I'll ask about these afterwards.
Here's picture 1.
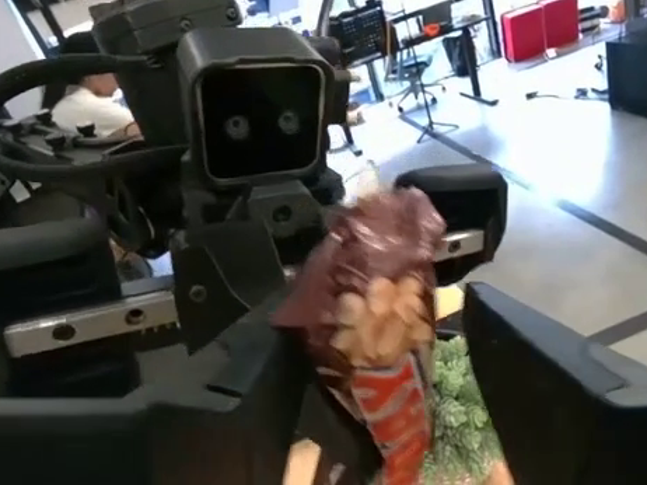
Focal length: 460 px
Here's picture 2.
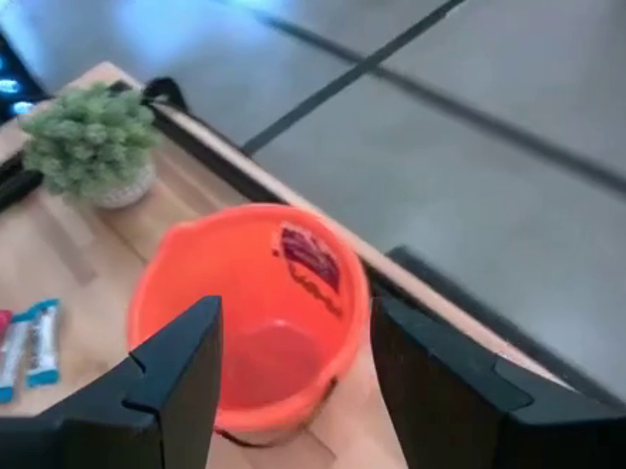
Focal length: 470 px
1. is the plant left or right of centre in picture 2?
Left.
